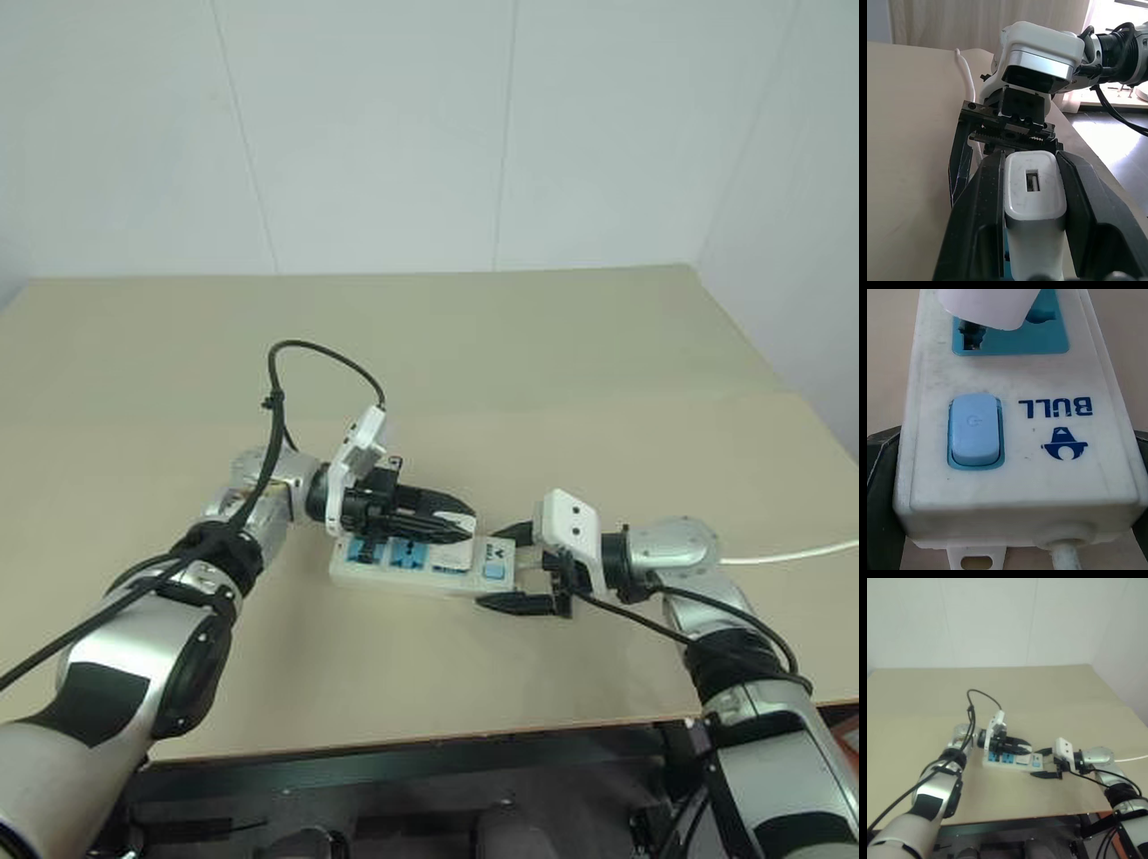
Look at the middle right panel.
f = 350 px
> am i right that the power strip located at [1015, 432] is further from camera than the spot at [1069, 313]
no
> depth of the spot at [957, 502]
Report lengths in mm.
That's 70 millimetres.
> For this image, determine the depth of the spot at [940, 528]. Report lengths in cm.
I'd say 7 centimetres.
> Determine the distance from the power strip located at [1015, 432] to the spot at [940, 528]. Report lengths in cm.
Approximately 3 centimetres.
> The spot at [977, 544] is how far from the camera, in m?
Close to 0.08 metres.
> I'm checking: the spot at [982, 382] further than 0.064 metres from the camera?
yes
